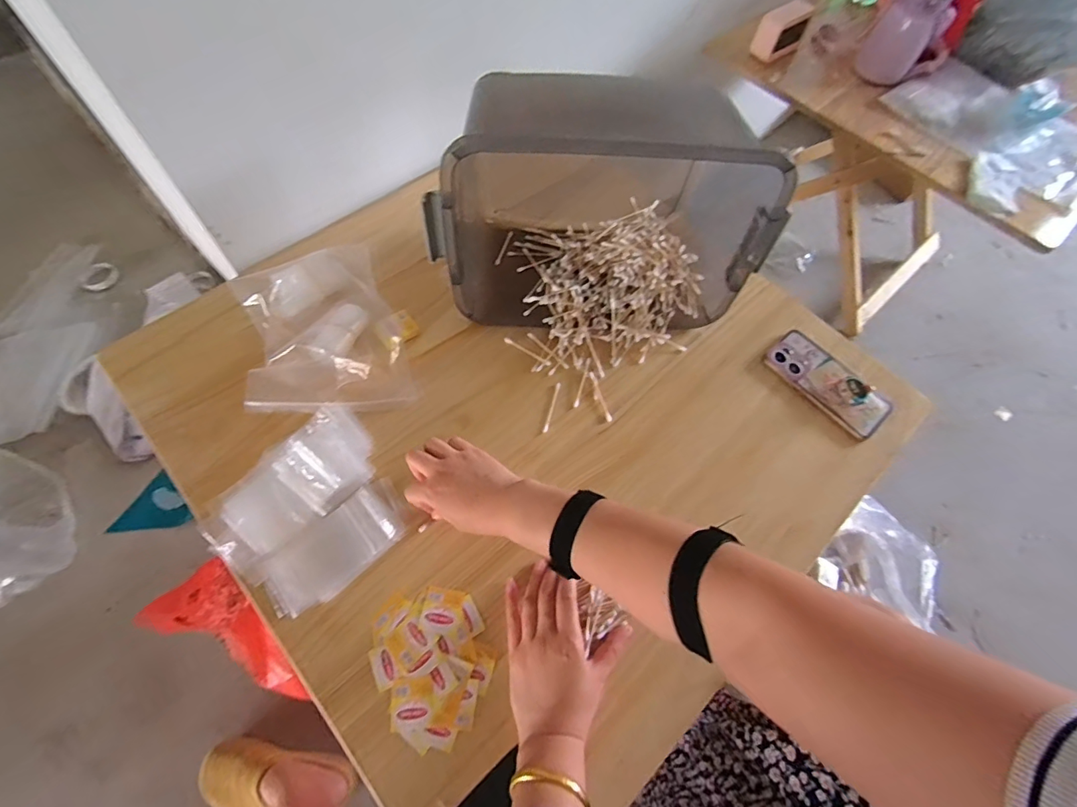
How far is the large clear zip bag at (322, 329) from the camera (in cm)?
59.7
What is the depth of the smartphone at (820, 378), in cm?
62.5
